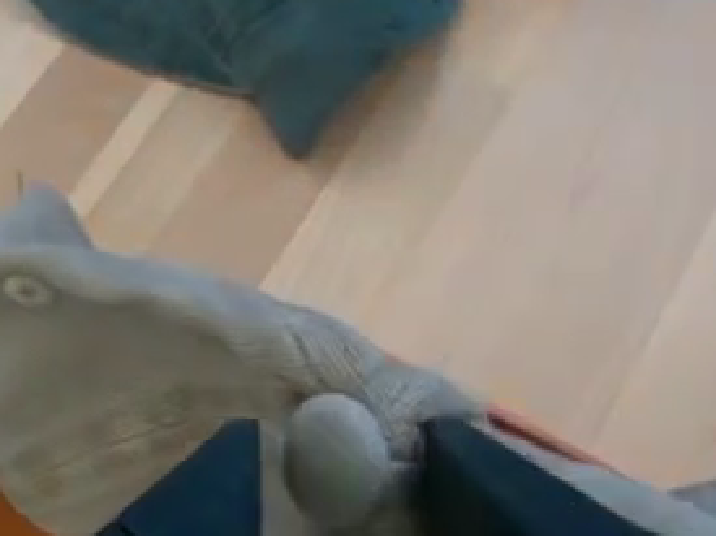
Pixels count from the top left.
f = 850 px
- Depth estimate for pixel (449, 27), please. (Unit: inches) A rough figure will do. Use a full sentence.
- The range from the camera to pixel (449, 27) is 15 inches.
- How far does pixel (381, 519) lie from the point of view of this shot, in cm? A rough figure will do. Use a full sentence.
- The camera is separated from pixel (381, 519) by 11 centimetres.
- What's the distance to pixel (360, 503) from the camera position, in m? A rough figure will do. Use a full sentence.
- Pixel (360, 503) sits 0.11 metres from the camera.
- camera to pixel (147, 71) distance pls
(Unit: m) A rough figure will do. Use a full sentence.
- From the viewpoint of this photo, pixel (147, 71) is 0.38 metres away.
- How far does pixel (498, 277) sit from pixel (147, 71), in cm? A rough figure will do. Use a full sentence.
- The 3D distance between pixel (147, 71) and pixel (498, 277) comes to 18 centimetres.
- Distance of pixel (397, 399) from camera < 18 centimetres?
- Yes
